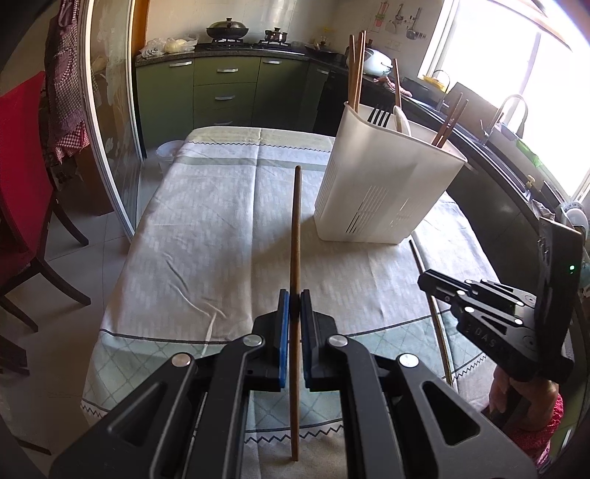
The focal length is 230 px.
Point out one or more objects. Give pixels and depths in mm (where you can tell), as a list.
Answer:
- red chair (22,177)
- glass sliding door (107,111)
- holder (387,184): 209 mm
- brown chopstick (296,236): 145 mm
- table (207,221): 265 mm
- sink (502,165)

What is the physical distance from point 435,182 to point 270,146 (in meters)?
0.300

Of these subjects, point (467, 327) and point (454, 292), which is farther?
point (454, 292)

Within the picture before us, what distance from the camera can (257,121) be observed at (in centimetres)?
164.6

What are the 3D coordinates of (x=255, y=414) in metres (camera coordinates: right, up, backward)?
(-0.032, -0.145, -0.148)

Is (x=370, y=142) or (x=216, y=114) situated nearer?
(x=370, y=142)

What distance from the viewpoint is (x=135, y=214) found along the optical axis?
100.2cm

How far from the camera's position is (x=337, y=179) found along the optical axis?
0.701ft

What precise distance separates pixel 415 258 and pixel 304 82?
1.769 m

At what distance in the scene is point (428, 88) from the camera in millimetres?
1118

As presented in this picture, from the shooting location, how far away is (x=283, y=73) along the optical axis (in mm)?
1360

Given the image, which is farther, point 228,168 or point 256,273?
point 228,168

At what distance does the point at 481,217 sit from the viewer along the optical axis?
695 mm

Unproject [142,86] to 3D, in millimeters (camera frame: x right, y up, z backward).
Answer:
(-979, 1011, -969)

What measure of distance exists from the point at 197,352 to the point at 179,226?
152 mm

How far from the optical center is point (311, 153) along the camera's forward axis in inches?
16.27

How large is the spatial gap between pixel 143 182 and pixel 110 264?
643 mm

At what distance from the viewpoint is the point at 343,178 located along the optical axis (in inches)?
8.09
